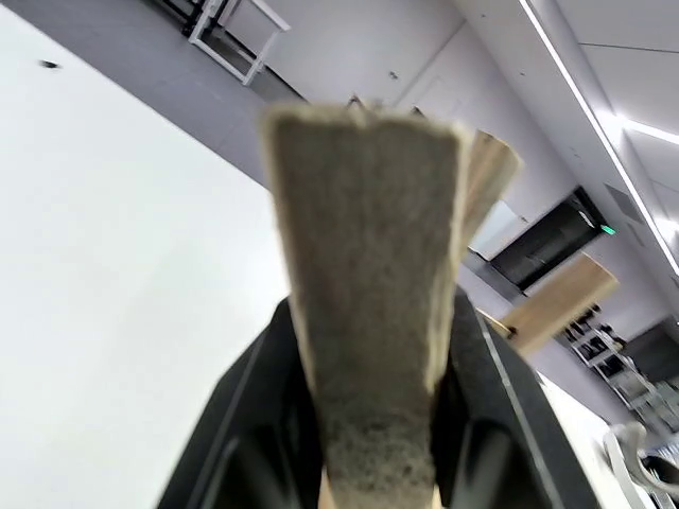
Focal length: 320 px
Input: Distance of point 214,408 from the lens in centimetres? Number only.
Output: 5.6
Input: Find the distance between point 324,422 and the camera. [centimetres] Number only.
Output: 6.1
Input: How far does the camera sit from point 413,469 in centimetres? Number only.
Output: 6.6
